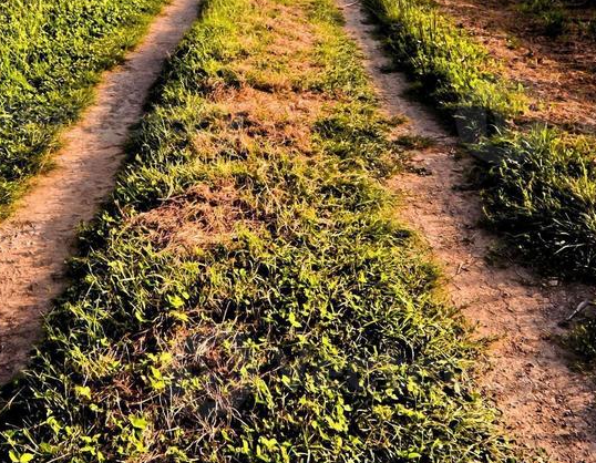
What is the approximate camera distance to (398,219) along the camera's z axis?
4284 mm

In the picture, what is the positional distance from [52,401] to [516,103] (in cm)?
490

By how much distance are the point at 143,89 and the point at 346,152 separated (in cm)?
245

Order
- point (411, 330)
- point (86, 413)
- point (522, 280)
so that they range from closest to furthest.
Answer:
point (86, 413) < point (411, 330) < point (522, 280)

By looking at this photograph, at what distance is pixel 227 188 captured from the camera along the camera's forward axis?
166 inches

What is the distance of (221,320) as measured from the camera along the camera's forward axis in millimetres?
3123

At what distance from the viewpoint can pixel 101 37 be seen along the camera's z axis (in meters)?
7.44

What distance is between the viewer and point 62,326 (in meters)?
3.09

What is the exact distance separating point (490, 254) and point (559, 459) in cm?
144

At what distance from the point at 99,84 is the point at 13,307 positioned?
363 cm

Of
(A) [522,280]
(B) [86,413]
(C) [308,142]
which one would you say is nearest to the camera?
(B) [86,413]

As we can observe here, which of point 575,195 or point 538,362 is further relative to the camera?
point 575,195

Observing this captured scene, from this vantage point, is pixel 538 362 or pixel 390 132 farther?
pixel 390 132

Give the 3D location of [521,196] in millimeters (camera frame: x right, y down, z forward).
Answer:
(1439, -268, 4610)

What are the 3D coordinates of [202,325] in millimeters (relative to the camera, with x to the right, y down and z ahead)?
(-478, 441, 3057)

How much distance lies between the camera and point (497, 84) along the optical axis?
6.50 meters

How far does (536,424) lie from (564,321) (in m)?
0.79

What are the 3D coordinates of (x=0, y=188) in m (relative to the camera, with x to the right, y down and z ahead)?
(-2.14, -0.30, 4.20)

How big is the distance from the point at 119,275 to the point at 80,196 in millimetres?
1255

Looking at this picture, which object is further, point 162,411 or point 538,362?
point 538,362

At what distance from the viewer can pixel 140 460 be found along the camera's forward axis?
2.42 meters

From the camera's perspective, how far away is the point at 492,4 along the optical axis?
9.95 m

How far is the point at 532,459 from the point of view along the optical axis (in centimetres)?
286
